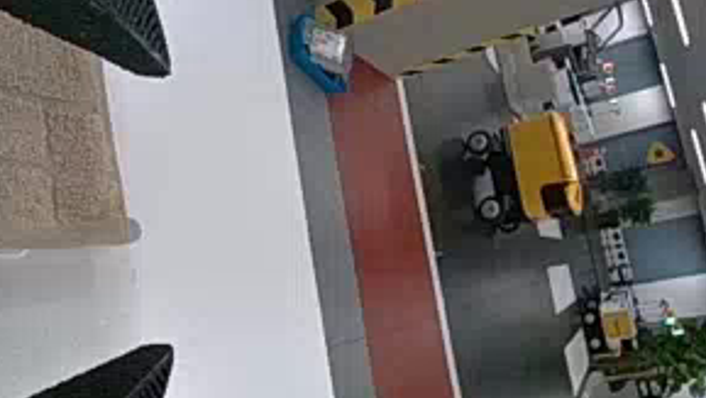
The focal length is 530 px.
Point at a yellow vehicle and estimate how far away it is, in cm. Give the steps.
Pixel: (526, 169)
Edges: (511, 124), (535, 221)
Size in the image = √((535 − 511)² + (221 − 124)²) = 100 px
True size ≈ 74.5 cm
Depth = focal length × true size / size in the image = 530 × 74.5 / 100 = 394.9 cm
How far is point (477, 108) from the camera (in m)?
4.904
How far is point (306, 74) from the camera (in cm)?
211.8
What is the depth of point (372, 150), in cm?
256.9
